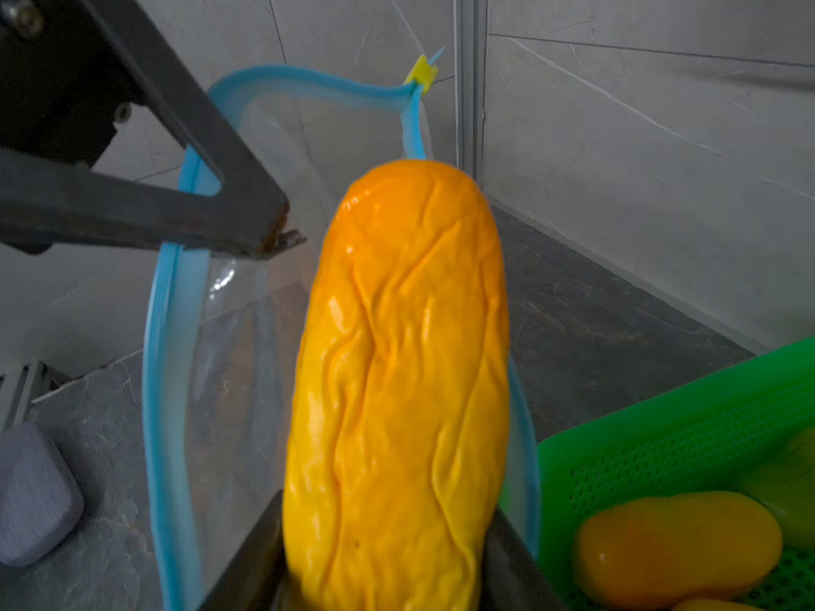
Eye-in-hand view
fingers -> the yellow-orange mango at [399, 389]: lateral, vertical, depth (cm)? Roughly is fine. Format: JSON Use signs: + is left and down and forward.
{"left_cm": 0, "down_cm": -4, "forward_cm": -1}
